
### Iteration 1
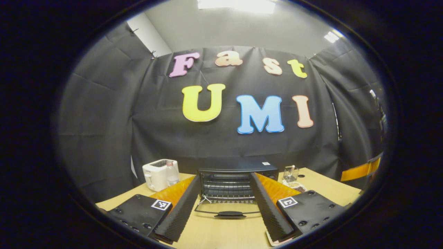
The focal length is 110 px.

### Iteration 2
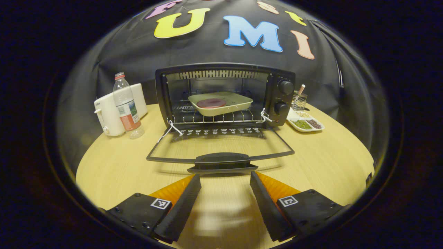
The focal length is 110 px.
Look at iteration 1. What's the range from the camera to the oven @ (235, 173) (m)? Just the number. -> 0.398
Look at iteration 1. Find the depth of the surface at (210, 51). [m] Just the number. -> 0.919
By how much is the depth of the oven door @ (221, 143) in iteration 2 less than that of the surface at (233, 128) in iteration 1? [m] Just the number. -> 0.500
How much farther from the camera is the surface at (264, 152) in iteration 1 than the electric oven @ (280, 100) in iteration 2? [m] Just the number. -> 0.466
